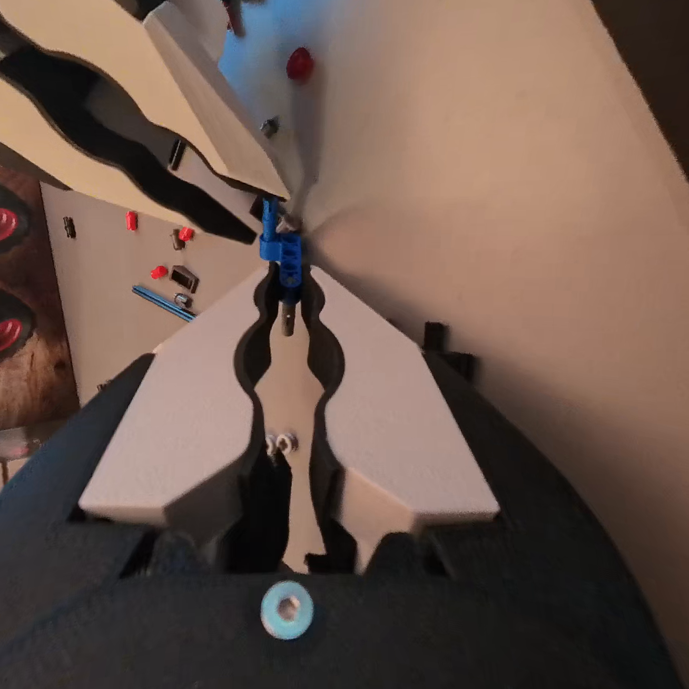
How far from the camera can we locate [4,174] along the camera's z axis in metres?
0.29

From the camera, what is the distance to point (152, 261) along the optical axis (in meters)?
0.21

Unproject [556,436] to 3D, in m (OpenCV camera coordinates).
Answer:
(0.049, 0.021, 0.111)

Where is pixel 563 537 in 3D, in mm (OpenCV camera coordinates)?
(30, 27, 67)

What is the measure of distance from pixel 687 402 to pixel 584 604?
0.06m

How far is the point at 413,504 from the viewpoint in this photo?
2.67 inches

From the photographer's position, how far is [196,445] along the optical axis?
0.07 meters

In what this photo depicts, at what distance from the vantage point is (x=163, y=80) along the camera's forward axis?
10.4 centimetres

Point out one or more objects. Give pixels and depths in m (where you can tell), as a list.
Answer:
- short grey pin (288,318)
- blue lego connector (281,247): 0.145 m

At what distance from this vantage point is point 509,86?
4.38 inches

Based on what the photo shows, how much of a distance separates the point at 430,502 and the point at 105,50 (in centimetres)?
13.0

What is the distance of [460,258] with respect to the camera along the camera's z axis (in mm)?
121

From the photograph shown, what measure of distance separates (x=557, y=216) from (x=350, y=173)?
2.53 inches

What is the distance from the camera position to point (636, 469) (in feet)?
0.34

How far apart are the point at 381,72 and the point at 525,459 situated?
0.391 feet
